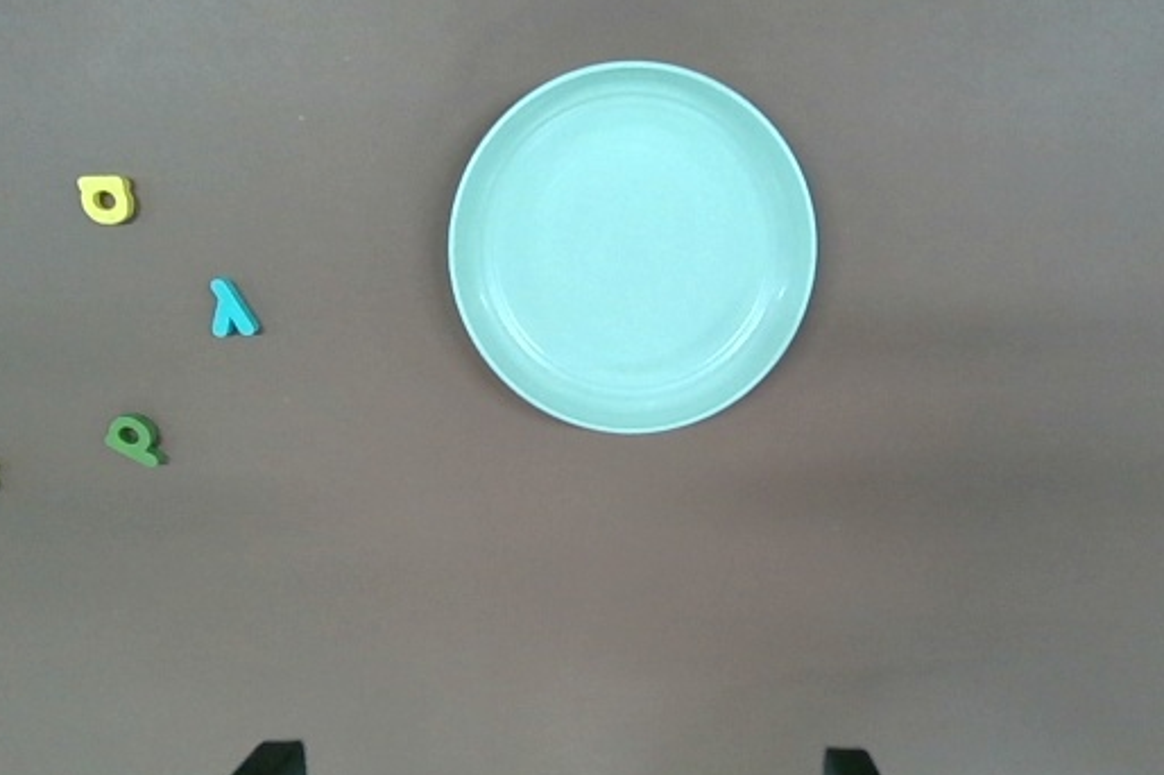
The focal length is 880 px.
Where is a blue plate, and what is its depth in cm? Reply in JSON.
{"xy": [632, 230], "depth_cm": 48.8}
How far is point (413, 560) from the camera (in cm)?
55.7
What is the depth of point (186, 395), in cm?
51.5
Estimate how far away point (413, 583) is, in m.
0.563
